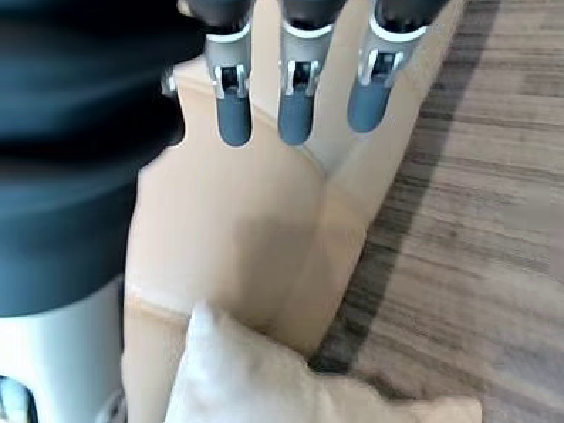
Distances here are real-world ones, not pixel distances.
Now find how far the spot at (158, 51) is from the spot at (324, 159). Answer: 0.408 m
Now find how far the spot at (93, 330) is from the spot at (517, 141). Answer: 0.766 m
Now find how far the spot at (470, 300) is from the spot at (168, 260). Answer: 0.451 m
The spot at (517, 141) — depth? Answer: 0.727 m
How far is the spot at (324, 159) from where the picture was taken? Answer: 0.463 m
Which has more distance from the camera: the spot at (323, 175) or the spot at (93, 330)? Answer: The spot at (323, 175)
